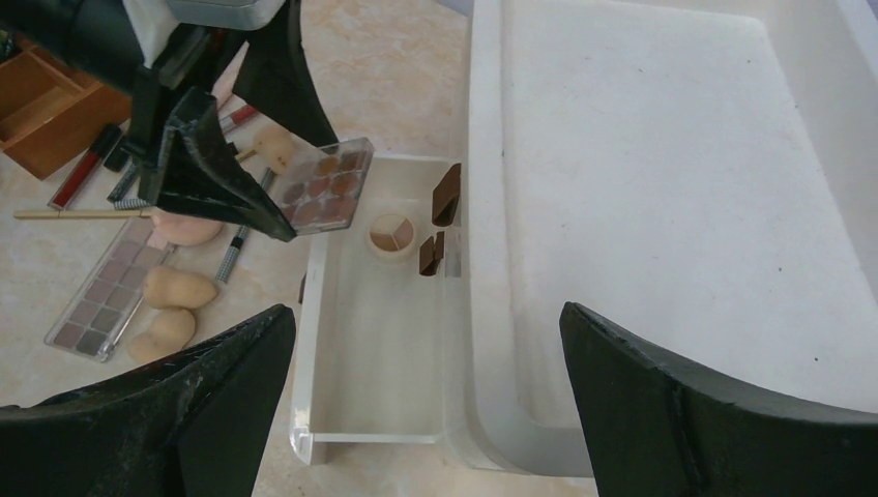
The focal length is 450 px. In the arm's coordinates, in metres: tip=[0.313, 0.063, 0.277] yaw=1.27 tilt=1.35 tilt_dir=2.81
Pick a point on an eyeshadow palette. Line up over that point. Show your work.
Eyeshadow palette: at (321, 181)
Where the gripper would land: (398, 417)
Gap right in the image: about -0.063 m
Gap up in the image: about 0.132 m
Image right, in the arm's axes = (cos(yaw), sin(yaw)) = (cos(1.27), sin(1.27)) = (0.296, 0.955)
Image up, in the arm's axes = (-sin(yaw), cos(yaw)) = (-0.955, 0.296)
Move = gap right * image right + gap up * image up = -0.063 * (0.296, 0.955) + 0.132 * (-0.955, 0.296) = (-0.145, -0.021) m
New position = tip + move = (0.313, 0.063) + (-0.145, -0.021) = (0.168, 0.042) m
Distance to move = sqrt((-0.145)^2 + (-0.021)^2) = 0.147 m
Lined up before moving (within 0.02 m)? 0.147 >= 0.02, so no
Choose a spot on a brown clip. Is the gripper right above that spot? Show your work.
Brown clip: at (446, 192)
Where the gripper would land: (398, 417)
Gap right in the image: about 0.015 m
Gap up in the image: about 0.088 m
Image right, in the arm's axes = (cos(yaw), sin(yaw)) = (cos(1.27), sin(1.27)) = (0.296, 0.955)
Image up, in the arm's axes = (-sin(yaw), cos(yaw)) = (-0.955, 0.296)
Move = gap right * image right + gap up * image up = 0.015 * (0.296, 0.955) + 0.088 * (-0.955, 0.296) = (-0.080, 0.040) m
New position = tip + move = (0.313, 0.063) + (-0.080, 0.040) = (0.233, 0.103) m
Distance to move = sqrt((-0.080)^2 + 0.040^2) = 0.089 m
Lined up (within 0.02 m)? 0.089 >= 0.02, so no
